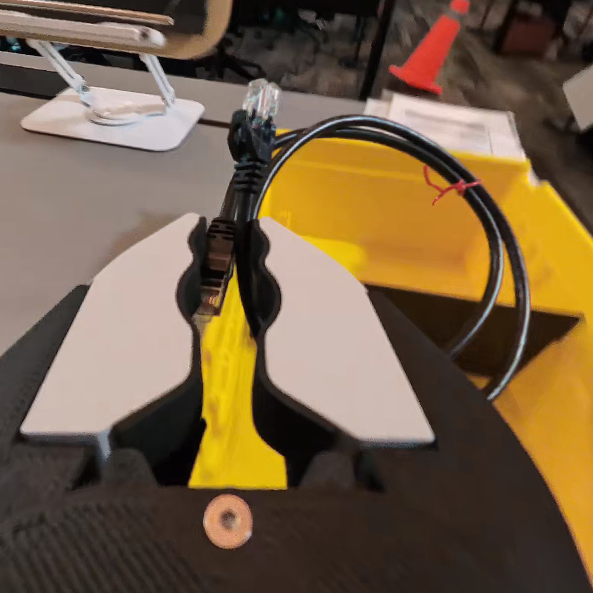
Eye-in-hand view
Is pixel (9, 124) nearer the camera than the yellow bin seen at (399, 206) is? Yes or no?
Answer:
No
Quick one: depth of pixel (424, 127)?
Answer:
61.2 centimeters
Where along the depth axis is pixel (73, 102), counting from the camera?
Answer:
52.0 centimeters
